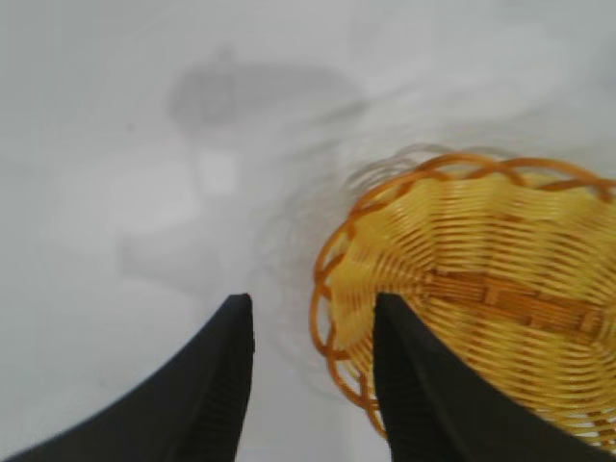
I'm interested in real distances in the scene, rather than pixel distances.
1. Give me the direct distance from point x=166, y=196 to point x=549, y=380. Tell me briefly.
~18.9 cm
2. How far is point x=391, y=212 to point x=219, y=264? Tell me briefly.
Around 8.3 cm.
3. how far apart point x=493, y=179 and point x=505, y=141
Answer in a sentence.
My estimate is 2.0 cm.
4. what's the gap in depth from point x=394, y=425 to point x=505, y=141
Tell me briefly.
10.9 cm farther.
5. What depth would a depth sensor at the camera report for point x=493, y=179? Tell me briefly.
Somewhere near 20.5 cm.
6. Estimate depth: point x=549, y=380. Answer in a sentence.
I'd estimate 22.0 cm.
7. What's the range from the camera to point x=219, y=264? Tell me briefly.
22.9 cm or so.
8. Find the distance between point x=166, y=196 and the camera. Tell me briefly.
22.7 cm, roughly.
